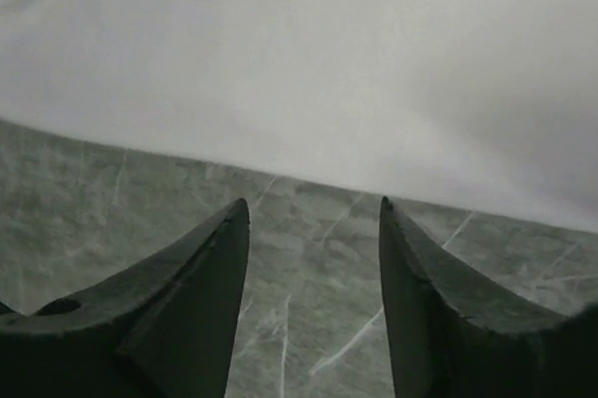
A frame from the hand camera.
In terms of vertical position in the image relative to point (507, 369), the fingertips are further up.
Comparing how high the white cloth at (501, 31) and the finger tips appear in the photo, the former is higher.
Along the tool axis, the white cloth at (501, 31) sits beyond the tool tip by 0.063 m.
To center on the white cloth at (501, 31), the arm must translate right.
